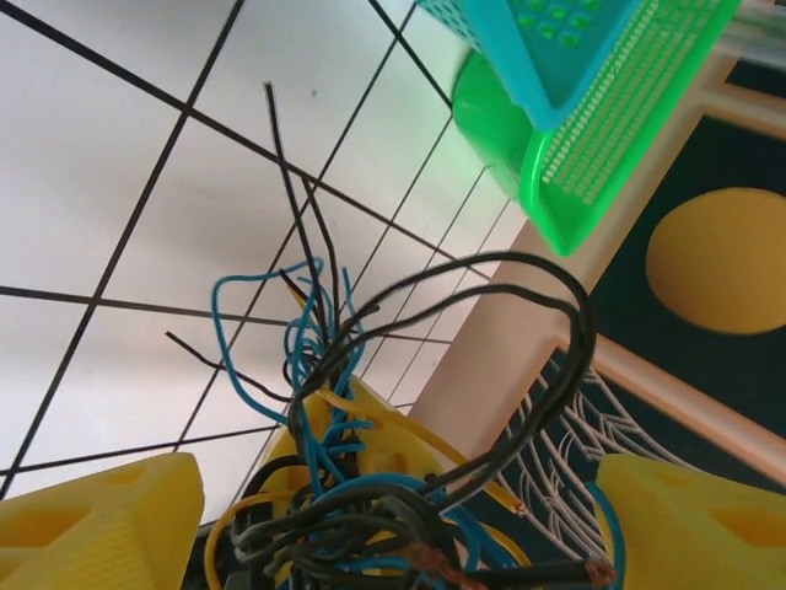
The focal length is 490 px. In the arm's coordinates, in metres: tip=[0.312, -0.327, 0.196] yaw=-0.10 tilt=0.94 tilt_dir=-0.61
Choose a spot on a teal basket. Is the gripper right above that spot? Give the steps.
Teal basket: pixel (547, 48)
Going straight down, the gripper lands at: (4, 142)
Error right in the picture ≈ 0.241 m
Error up in the picture ≈ -0.022 m, ignoring height (the point only appears above the landing spot because of the viewpoint)
Picture right, in the arm's axes = (cos(yaw), sin(yaw)) = (cos(-0.10), sin(-0.10)) = (0.995, -0.100)
Picture up, in the arm's axes = (-sin(yaw), cos(yaw)) = (0.100, 0.995)
Move = error right · picture right + error up · picture up = 0.241 · (0.995, -0.100) + (-0.022) · (0.100, 0.995) = (0.238, -0.046) m
Goal = tip + move = (0.312, -0.327) + (0.238, -0.046) = (0.550, -0.373) m
Length of the move = √(0.238² + (-0.046)²) = 0.242 m
Lined up (within 0.02 m)? 0.242 ≥ 0.02, so no
